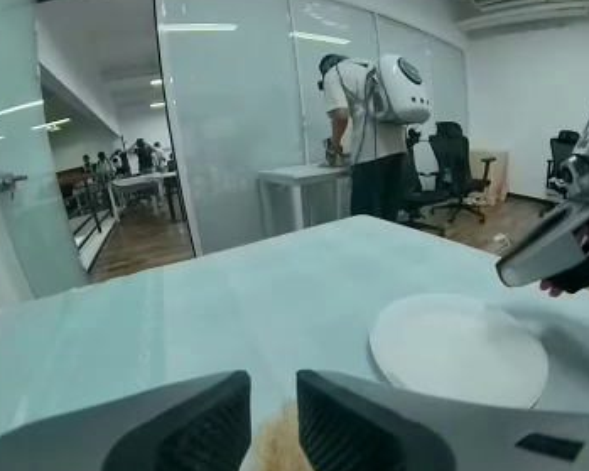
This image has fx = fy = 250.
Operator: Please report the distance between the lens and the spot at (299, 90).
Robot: 78.6 inches
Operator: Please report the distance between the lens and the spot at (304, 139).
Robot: 84.3 inches
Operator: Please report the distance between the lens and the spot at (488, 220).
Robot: 104.0 inches
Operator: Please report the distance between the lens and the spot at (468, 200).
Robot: 115.4 inches
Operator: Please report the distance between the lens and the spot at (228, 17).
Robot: 60.1 inches
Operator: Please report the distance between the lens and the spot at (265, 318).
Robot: 10.2 inches
